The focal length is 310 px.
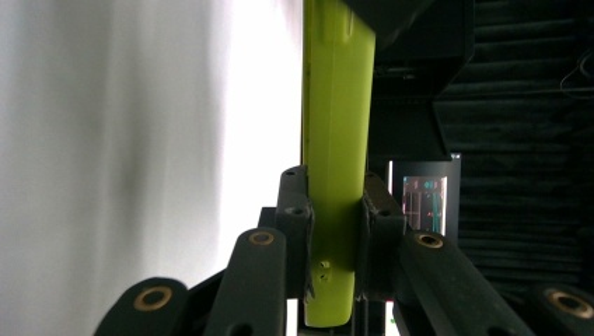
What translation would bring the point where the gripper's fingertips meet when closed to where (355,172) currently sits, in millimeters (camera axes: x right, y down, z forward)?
(7, -5, -32)

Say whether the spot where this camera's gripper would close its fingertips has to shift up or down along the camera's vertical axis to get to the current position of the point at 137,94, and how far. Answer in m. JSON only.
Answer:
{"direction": "up", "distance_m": 0.040}

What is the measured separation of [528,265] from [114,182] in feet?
10.855

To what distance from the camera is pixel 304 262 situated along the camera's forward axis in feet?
0.250

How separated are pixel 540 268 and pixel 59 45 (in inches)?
133.25

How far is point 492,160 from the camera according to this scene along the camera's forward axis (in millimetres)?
2517

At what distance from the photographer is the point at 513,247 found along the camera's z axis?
260.4 cm

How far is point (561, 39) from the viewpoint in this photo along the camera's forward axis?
2.272m

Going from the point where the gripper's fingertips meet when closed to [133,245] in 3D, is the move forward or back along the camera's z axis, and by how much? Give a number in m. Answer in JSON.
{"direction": "forward", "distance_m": 0.024}

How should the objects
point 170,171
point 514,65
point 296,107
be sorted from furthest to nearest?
point 514,65
point 296,107
point 170,171

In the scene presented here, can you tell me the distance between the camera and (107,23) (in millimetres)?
122

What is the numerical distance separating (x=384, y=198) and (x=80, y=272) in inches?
4.37

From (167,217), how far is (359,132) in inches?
4.83

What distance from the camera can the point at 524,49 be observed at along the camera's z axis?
7.606 ft

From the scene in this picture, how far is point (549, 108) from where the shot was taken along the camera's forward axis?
238.5 cm

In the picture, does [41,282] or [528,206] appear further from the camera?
[528,206]

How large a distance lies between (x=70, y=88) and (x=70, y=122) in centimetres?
1.2

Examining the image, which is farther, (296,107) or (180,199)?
(296,107)

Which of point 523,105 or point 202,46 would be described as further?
point 523,105

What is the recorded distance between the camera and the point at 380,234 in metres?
0.074

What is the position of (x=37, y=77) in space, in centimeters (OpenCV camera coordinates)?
(-8.3, -2.9, 9.7)

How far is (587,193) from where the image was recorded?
2457 mm

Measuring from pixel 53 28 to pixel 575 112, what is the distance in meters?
3.220

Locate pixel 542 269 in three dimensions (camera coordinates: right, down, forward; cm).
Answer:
(208.6, 86.3, 256.0)

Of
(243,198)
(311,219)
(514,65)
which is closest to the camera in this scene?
(311,219)

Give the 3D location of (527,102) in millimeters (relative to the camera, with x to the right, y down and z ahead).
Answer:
(1832, -516, 2397)

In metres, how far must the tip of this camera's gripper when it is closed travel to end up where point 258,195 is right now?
0.188
